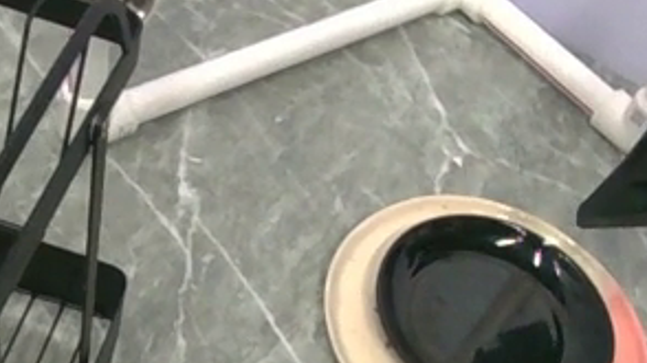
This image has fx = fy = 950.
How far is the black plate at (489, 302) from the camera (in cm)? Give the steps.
True span ≈ 15.0 cm
Edge pixels: (376, 282), (612, 345)
Apparent span = √((612 - 376)² + (345 - 282)²) = 244 px
Depth = focal length × true span / apparent span = 950 × 15.0 / 244 = 58.4 cm
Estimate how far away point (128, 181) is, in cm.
63.3
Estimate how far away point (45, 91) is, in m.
0.28
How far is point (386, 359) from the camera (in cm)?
57.0
